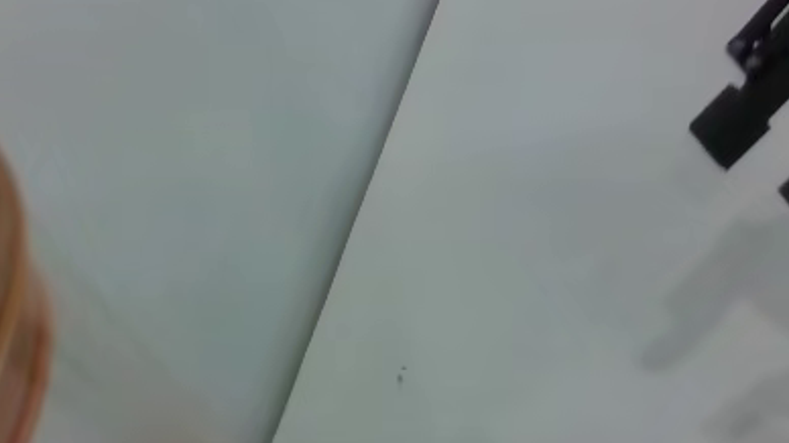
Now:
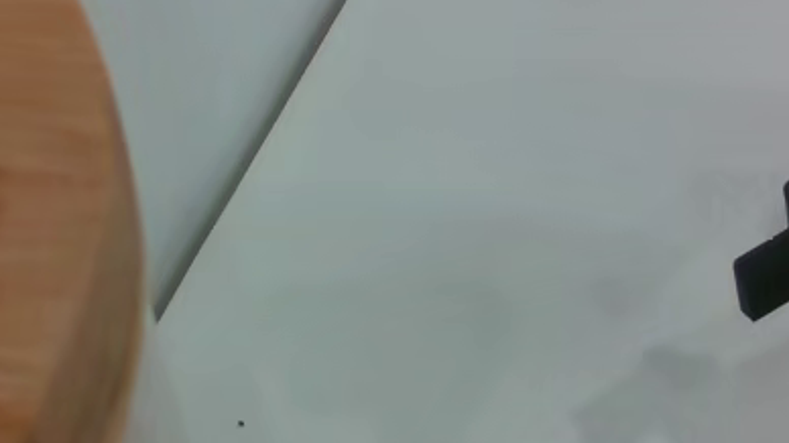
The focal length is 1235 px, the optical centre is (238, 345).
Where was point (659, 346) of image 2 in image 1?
[766, 216]
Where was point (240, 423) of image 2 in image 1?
[400, 376]
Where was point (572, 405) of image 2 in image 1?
[689, 288]
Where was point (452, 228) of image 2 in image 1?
[565, 159]
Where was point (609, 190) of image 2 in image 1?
[705, 85]
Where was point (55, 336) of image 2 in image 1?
out of view
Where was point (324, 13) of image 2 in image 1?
out of view
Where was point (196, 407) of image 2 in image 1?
[363, 368]
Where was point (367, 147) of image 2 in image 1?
[481, 107]
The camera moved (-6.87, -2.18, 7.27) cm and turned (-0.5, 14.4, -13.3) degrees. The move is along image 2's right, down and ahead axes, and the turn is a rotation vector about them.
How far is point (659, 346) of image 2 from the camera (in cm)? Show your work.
Same point in image 1: (766, 216)
Lens distortion: small
With the camera's turn undone = (766, 216) rotated by (0.5, -14.4, 13.3) degrees = (446, 297)
Parallax in x = 446 - 659 = -213 px
Pixels from centre = 446 - 238 = 208 px
Depth = (focal length * move right - pixels from centre * move ahead) / parallax = (1235 * (-6.87) - 208 * 7.27) / (-213) = (-8484.45 - 1512.16) / (-213) = -9996.61 / (-213) = 46.9 cm
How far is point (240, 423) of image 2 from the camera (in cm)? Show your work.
Same point in image 1: (400, 376)
Lens distortion: small
With the camera's turn undone = (400, 376) rotated by (0.5, -14.4, 13.3) degrees = (80, 366)
Parallax in x = 80 - 240 = -160 px
Pixels from centre = 80 - 238 = -158 px
Depth = (focal length * move right - pixels from centre * move ahead) / parallax = (1235 * (-6.87) - (-158) * 7.27) / (-160) = (-8484.45 - (-1148.66)) / (-160) = -7335.79 / (-160) = 45.8 cm
